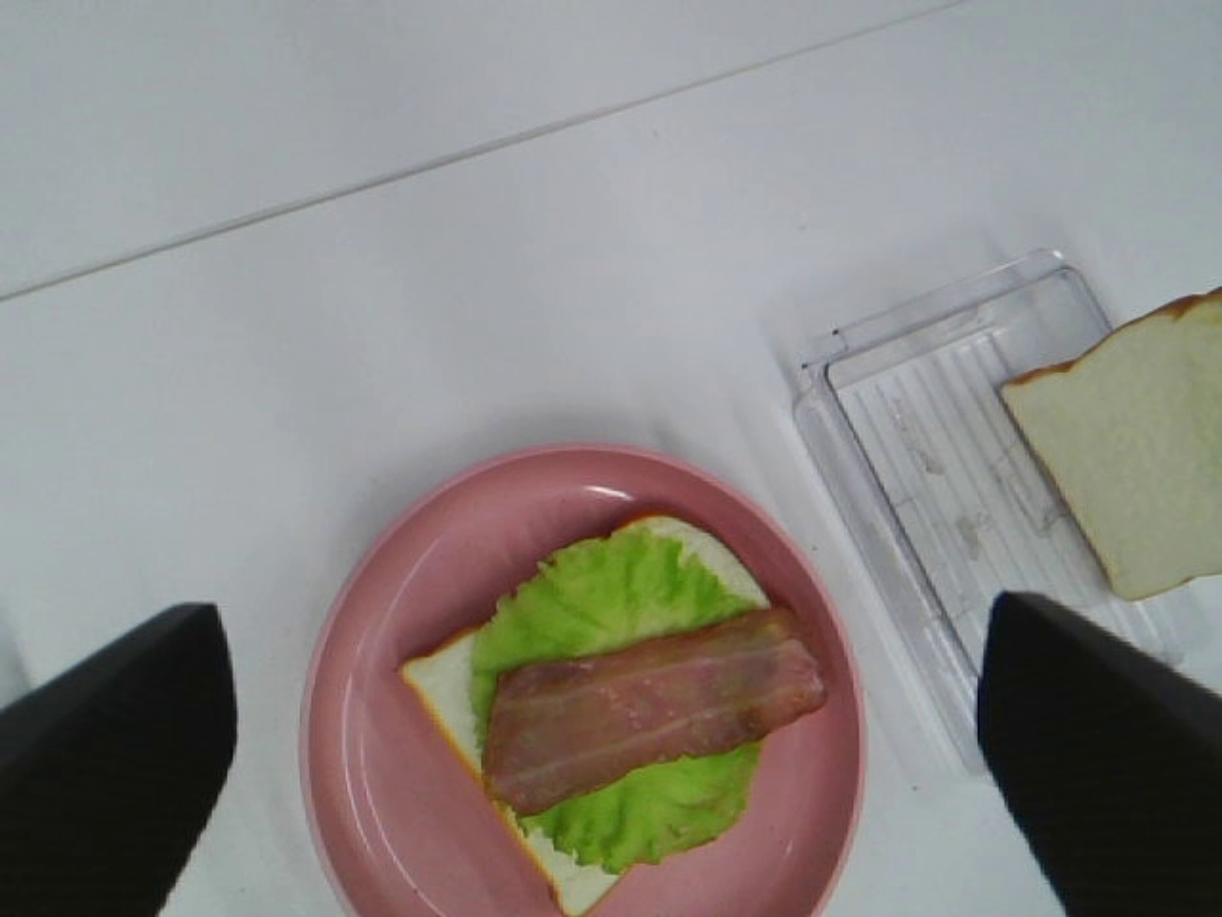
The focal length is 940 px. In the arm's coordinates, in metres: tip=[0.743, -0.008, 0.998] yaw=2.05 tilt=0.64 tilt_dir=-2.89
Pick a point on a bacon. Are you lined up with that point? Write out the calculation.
Bacon: pixel (583, 721)
Going straight down, the gripper lands at: (481, 662)
Offset right in the image ~ 0.037 m
Offset up in the image ~ -0.020 m
Image right, in the arm's axes = (cos(yaw), sin(yaw)) = (cos(2.05), sin(2.05)) = (-0.461, 0.887)
Image up, in the arm's axes = (-sin(yaw), cos(yaw)) = (-0.887, -0.461)
Move = offset right * image right + offset up * image up = 0.037 * (-0.461, 0.887) + (-0.020) * (-0.887, -0.461) = (0.001, 0.042) m
Goal = tip + move = (0.743, -0.008) + (0.001, 0.042) = (0.744, 0.034) m
Distance to move = sqrt(0.001**2 + 0.042**2) = 0.042 m
Lined up (within 0.02 m)? 0.042 >= 0.02, so no
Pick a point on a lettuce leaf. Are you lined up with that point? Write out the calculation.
Lettuce leaf: pixel (604, 593)
Going straight down, the gripper lands at: (481, 662)
Offset right in the image ~ 0.045 m
Offset up in the image ~ 0.026 m
Image right, in the arm's axes = (cos(yaw), sin(yaw)) = (cos(2.05), sin(2.05)) = (-0.461, 0.887)
Image up, in the arm's axes = (-sin(yaw), cos(yaw)) = (-0.887, -0.461)
Move = offset right * image right + offset up * image up = 0.045 * (-0.461, 0.887) + 0.026 * (-0.887, -0.461) = (-0.044, 0.028) m
Goal = tip + move = (0.743, -0.008) + (-0.044, 0.028) = (0.699, 0.020) m
Distance to move = sqrt((-0.044)**2 + 0.028**2) = 0.052 m
Lined up (within 0.02 m)? 0.052 >= 0.02, so no
